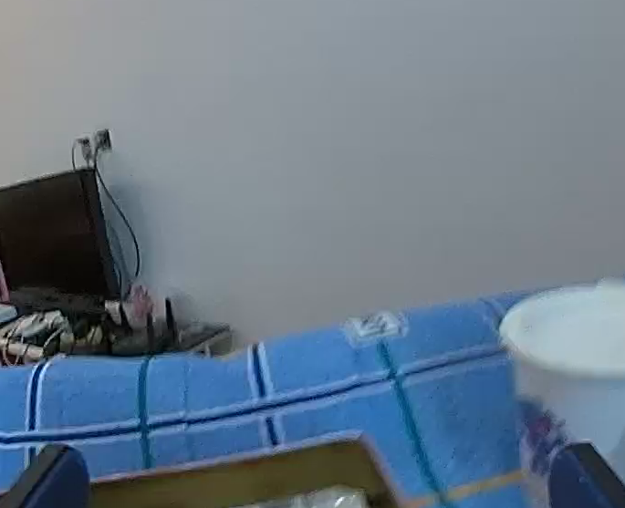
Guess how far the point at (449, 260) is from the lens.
122 cm

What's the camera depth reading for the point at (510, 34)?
102 cm

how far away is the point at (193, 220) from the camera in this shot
163 cm

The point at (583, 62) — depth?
95 cm

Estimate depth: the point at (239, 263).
157 cm

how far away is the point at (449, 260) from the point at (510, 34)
51 cm

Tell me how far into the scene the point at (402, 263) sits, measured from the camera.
129 cm

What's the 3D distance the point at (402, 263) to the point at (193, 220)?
67 cm

